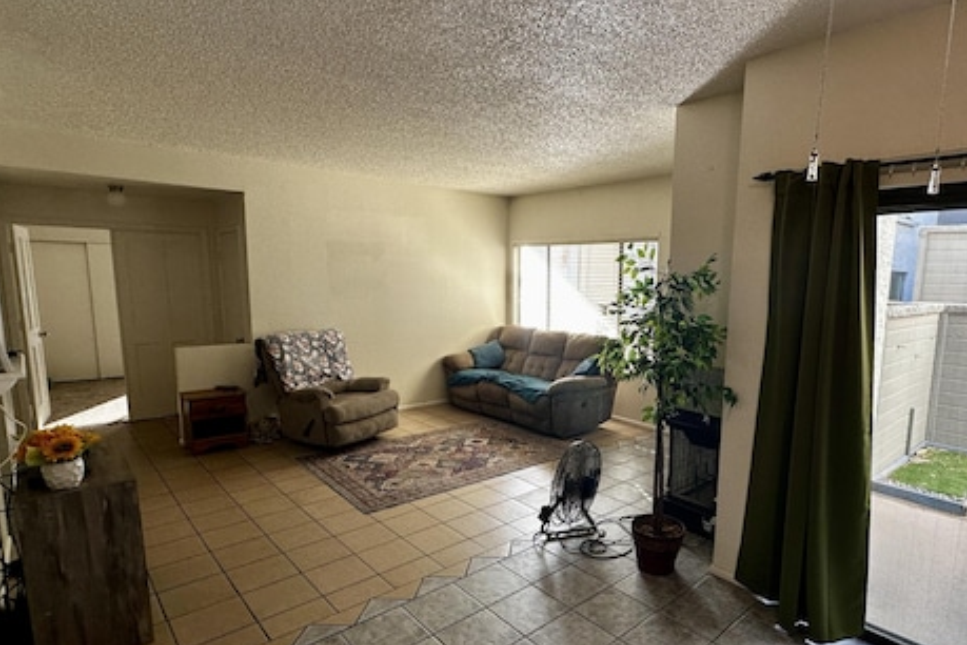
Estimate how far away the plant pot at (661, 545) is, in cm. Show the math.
Opposite edges: (654, 514), (654, 576)
Actual span ≈ 33.6 cm
Apparent span = 576 − 514 = 62 px
Focal length ≈ 530 px
Depth = focal length × actual span / apparent span = 530 × 33.6 / 62 = 287.2 cm
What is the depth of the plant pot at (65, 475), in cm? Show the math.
Opposite edges: (42, 479), (85, 470)
Actual span ≈ 17.4 cm
Apparent span = √((85 − 42)² + (479 − 470)²) = 44 px
Depth = focal length × actual span / apparent span = 530 × 17.4 / 44 = 209.6 cm
